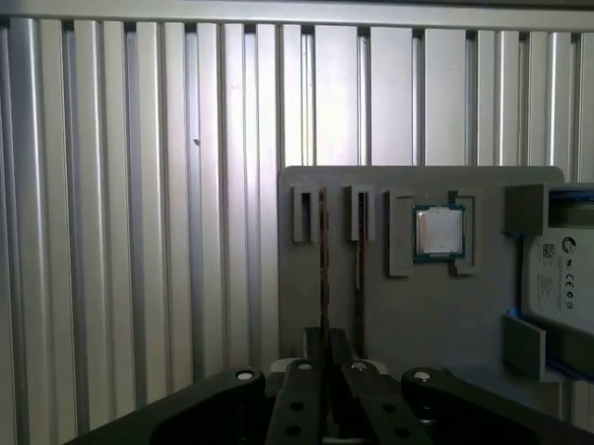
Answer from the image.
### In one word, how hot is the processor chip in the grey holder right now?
Unknown

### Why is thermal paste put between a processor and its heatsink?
It fills tiny air gaps so that heat passes more easily from the processor to the heatsink.

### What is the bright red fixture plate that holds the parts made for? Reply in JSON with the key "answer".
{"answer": "The fixture plate is grey, not bright red; it appears to be made to hold computer parts."}

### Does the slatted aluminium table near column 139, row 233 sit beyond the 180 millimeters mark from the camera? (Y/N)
Y.

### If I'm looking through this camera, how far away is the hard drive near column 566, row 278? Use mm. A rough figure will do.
I'd say 218 millimeters.

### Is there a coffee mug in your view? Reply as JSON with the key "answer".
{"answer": "no"}

